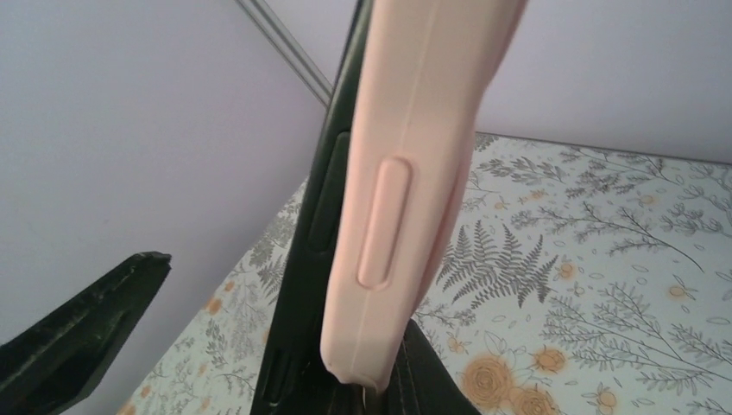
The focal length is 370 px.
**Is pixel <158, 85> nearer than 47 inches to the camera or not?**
Yes.

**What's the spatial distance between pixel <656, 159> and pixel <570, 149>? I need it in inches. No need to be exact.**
3 inches.

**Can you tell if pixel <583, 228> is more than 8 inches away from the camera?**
Yes.

